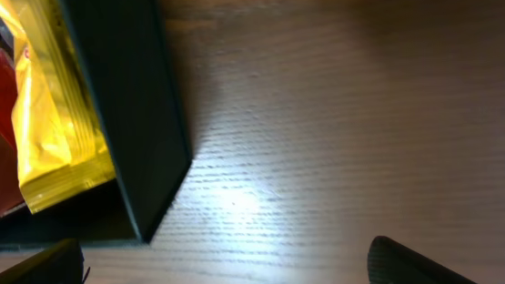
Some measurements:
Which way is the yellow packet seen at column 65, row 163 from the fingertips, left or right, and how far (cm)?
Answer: 6.5 cm left.
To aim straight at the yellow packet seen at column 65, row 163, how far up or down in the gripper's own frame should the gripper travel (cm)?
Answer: About 1.6 cm up.
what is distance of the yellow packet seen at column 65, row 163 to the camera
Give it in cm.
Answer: I'd say 12.2 cm.
